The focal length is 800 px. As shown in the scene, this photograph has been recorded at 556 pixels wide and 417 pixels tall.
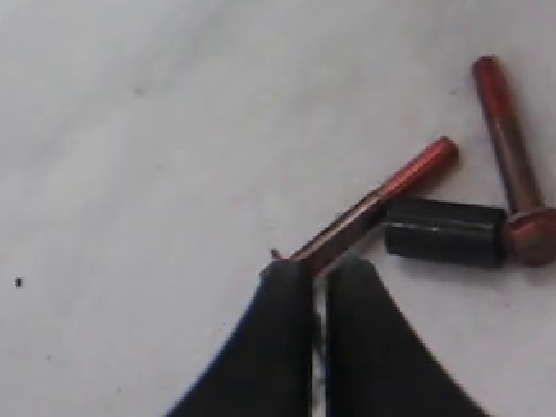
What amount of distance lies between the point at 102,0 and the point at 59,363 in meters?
0.16

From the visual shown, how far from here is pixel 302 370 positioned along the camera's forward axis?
0.10 m

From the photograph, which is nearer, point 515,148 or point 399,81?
point 515,148

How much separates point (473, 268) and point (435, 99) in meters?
0.06

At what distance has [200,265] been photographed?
28.0cm

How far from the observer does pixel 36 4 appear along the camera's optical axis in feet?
1.24

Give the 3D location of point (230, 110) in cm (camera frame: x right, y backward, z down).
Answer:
(-1.8, -30.2, -3.7)

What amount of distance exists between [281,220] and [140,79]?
9.7 centimetres

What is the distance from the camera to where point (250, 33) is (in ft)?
1.03

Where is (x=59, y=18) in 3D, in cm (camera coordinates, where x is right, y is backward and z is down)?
(-10.0, -36.5, -8.6)

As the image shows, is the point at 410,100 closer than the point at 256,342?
No

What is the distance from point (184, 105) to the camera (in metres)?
0.31

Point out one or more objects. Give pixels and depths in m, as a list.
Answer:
- loose sleeve (443,233): 0.233 m

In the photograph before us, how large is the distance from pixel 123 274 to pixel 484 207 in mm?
131

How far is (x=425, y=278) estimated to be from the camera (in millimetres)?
244

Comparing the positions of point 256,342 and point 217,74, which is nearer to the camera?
point 256,342

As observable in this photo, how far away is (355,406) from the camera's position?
0.09m

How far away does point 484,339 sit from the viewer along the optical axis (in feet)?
0.76
